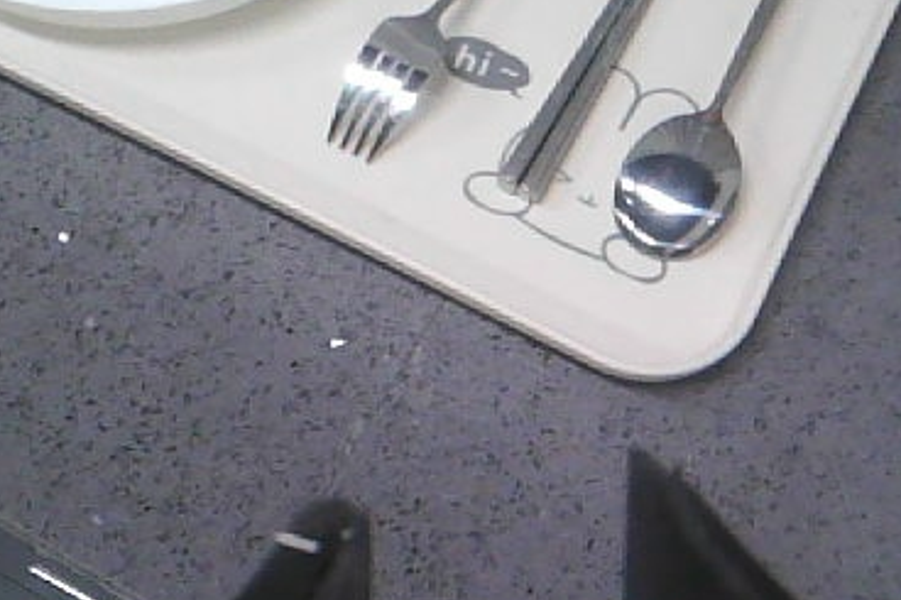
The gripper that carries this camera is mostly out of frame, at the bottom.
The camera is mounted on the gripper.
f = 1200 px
- How far left/right must the TCP travel to sit in line with the silver fork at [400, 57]?
- 1.2 inches to the left.
- Along the line the hand is pointing, how far ahead of the fingertips does the tray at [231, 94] lie?
- Looks like 10.9 inches.
- Robot, how far are your fingertips from the spoon?
- Around 10.4 inches, I'd say.
